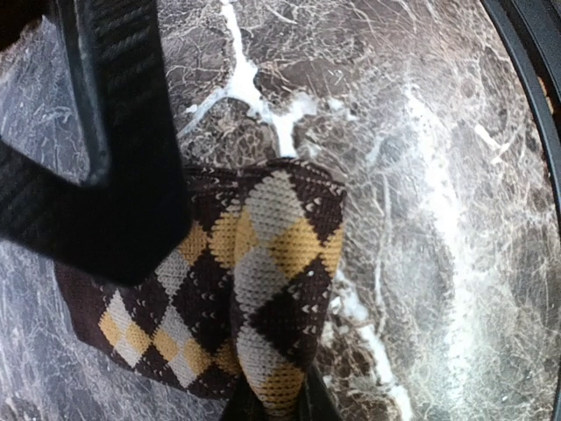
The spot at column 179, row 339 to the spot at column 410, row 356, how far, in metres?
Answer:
0.081m.
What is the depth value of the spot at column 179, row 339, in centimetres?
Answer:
9.5cm.
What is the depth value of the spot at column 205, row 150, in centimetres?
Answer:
11.3cm.
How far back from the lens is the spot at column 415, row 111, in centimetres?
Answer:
9.5cm.
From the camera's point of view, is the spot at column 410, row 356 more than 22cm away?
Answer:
No.
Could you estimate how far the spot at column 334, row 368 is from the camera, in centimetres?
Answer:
9.5cm.
